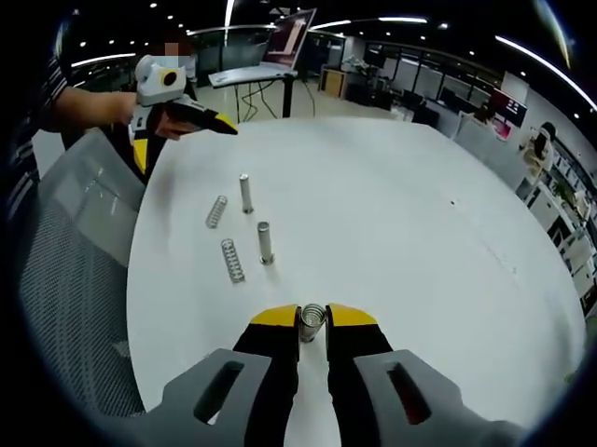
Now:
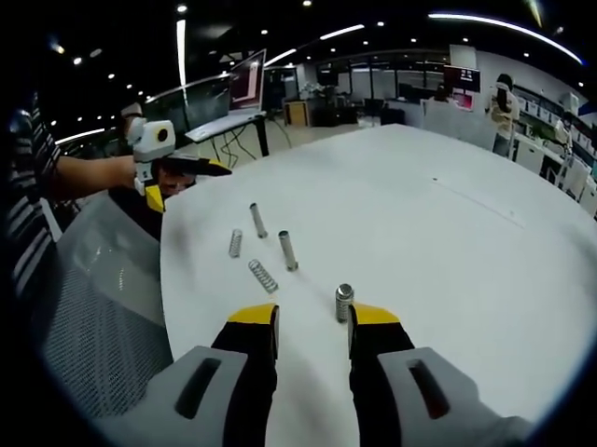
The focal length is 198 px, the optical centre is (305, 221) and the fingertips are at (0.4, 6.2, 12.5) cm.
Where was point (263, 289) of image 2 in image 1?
[229, 276]
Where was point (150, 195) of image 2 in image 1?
[135, 149]
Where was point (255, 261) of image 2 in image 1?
[229, 241]
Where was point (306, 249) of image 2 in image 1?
[288, 239]
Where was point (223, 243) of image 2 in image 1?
[204, 208]
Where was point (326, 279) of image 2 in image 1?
[299, 284]
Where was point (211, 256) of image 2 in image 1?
[189, 219]
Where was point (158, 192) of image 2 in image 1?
[144, 147]
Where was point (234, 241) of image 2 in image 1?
[216, 209]
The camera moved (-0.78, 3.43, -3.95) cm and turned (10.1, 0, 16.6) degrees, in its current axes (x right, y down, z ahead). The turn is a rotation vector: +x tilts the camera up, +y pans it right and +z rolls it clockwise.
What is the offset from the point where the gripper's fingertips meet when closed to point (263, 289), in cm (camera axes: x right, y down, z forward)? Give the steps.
In image 1: (229, 276)
Lens distortion: small
With the camera's turn undone = (229, 276) rotated by (-10.1, 0, -16.6) degrees = (249, 337)
Shift in y = 337 − 289 = 48 px
Pixels from centre = 337 − 221 = 116 px
Depth = (focal length × move down − pixels from centre × move ahead) / shift = (198 × 3.43 − 116 × (-3.95)) / 48 = (679.14 − (-458.2)) / 48 = 1137.34 / 48 = 23.7 cm
Right of the camera ≈ -5.4 cm
Down from the camera ≈ 8.7 cm
From the fingertips = (right, down, depth) − fingertips = (-5.4, 8.7, 23.7) − (0.4, 6.2, 12.5) = (-5.8, 2.5, 11.2) cm
Between the fingers? no
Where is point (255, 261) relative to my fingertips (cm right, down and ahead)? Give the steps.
In image 1: (229, 241)
Lens distortion: small
With the camera's turn undone = (229, 241) rotated by (-10.1, 0, -16.6) degrees = (240, 299)
Shift in y = 299 − 261 = 38 px
Pixels from centre = 299 − 221 = 78 px
Depth = (focal length × move down − pixels from centre × move ahead) / shift = (198 × 3.43 − 78 × (-3.95)) / 38 = (679.14 − (-308.1)) / 38 = 987.24 / 38 = 26.0 cm
Right of the camera ≈ -6.9 cm
Down from the camera ≈ 5.4 cm
From the fingertips = (right, down, depth) − fingertips = (-6.9, 5.4, 26.0) − (0.4, 6.2, 12.5) = (-7.3, -0.8, 13.5) cm
Between the fingers? no
